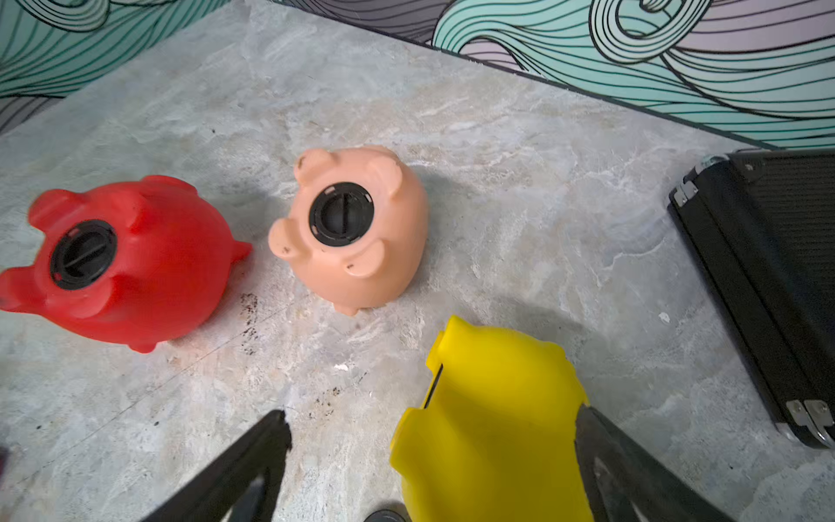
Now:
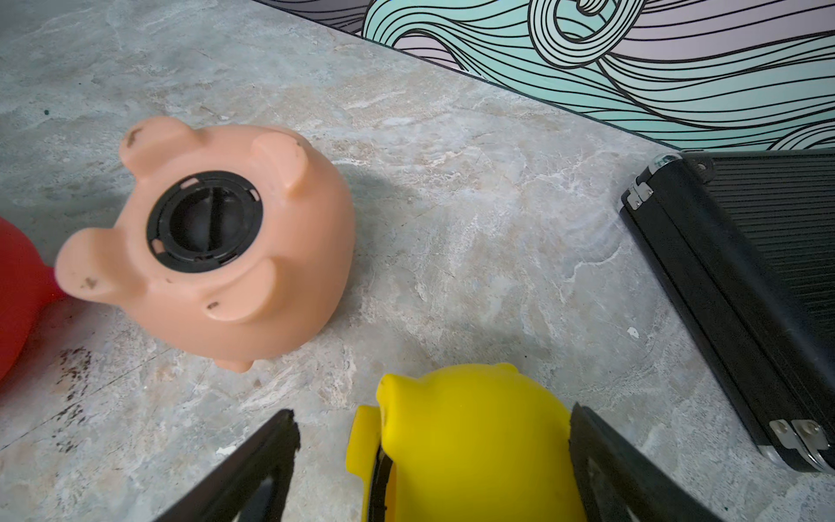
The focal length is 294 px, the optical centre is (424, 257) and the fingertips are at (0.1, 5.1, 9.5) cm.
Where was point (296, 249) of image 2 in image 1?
[393, 234]
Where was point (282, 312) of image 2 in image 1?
[382, 276]
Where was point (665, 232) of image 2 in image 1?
[706, 229]
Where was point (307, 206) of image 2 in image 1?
[401, 206]
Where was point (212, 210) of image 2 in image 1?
[343, 207]
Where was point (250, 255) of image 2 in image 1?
[367, 237]
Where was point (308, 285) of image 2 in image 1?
[399, 259]
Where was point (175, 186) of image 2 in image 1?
[322, 192]
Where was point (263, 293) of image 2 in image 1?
[377, 261]
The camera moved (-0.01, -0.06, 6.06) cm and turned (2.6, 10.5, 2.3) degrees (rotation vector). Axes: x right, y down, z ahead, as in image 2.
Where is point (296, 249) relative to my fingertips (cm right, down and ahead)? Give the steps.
Match in image 1: (393, 234)
Lens distortion: small
With the camera's turn undone = (393, 234) rotated by (-2.6, -10.5, -2.3) degrees = (336, 249)
Shift in x = 336 - 296 = 40 px
Pixels from centre = 336 - 424 = -88 px
Depth = (focal length × move right - pixels from centre × move ahead) / shift = (294 × (-0.01) - (-88) × 6.06) / 40 = (-2.94 - (-533.28)) / 40 = 530.34 / 40 = 13.3 cm
Right of the camera = (x - centre x) × depth / focal length = (296 - 424) × 13.3 / 294 = -5.8 cm
Down from the camera = (y - centre y) × depth / focal length = (249 - 257) × 13.3 / 294 = -0.4 cm
From the fingertips = (right, down, depth) - fingertips = (-5.8, -0.4, 13.3) - (0.1, 5.1, 9.5) = (-5.9, -5.5, 3.8) cm
Between the fingers? no
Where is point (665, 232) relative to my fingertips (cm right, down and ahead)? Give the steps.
Match in image 1: (706, 229)
Lens distortion: small
With the camera's turn undone = (706, 229) rotated by (-2.6, -10.5, -2.3) degrees = (616, 237)
Shift in x = 616 - 665 = -49 px
Pixels from centre = 616 - 424 = 192 px
Depth = (focal length × move right - pixels from centre × move ahead) / shift = (294 × (-0.01) - 192 × 6.06) / (-49) = (-2.94 - 1163.52) / (-49) = -1166.46 / (-49) = 23.8 cm
Right of the camera = (x - centre x) × depth / focal length = (665 - 424) × 23.8 / 294 = 19.5 cm
Down from the camera = (y - centre y) × depth / focal length = (232 - 257) × 23.8 / 294 = -2.0 cm
From the fingertips = (right, down, depth) - fingertips = (19.5, -2.0, 23.8) - (0.1, 5.1, 9.5) = (19.4, -7.1, 14.3) cm
Between the fingers? no
